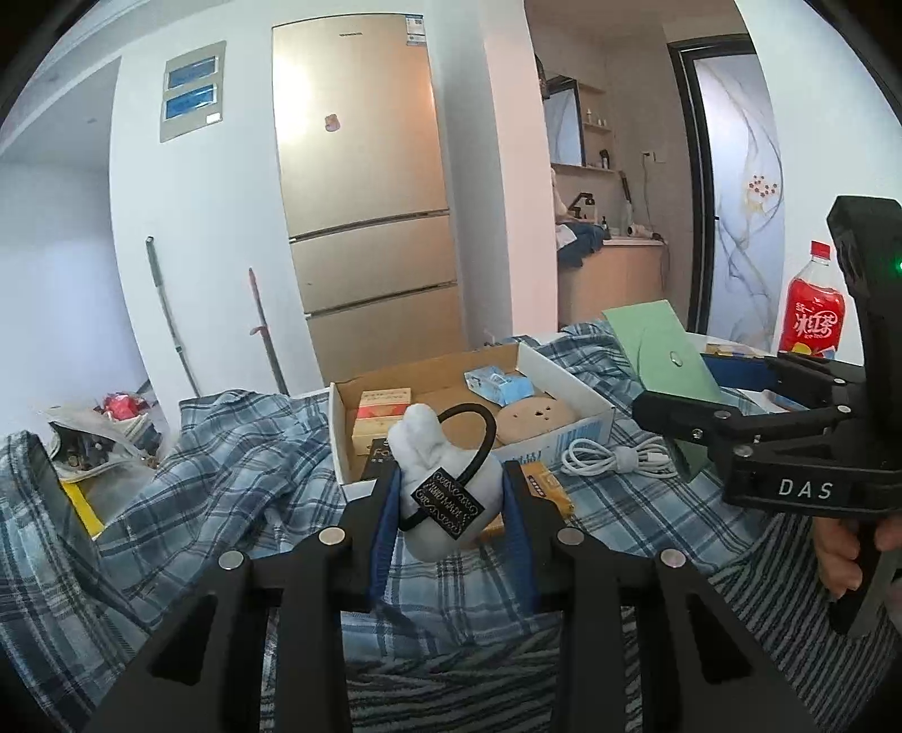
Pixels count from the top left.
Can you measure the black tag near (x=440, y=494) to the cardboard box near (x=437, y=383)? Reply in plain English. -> Between the black tag near (x=440, y=494) and the cardboard box near (x=437, y=383), the distance is 0.318 m.
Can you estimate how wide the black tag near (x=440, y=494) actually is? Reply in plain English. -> For the black tag near (x=440, y=494), the width is 0.014 m.
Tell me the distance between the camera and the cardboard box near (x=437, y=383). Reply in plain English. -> The z-distance from the camera to the cardboard box near (x=437, y=383) is 0.419 m.
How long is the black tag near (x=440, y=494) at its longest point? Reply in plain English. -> The longest side of the black tag near (x=440, y=494) is approximately 0.019 m.
